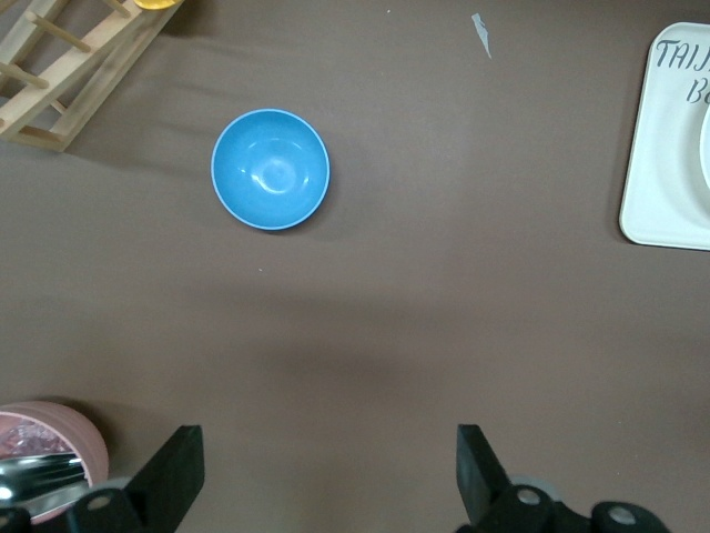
[INFO] sideways move to the blue bowl @ (270, 158): 98 mm left
[INFO] forward gap from the jaw tips along the gripper's axis to the blue bowl @ (270, 158): 372 mm
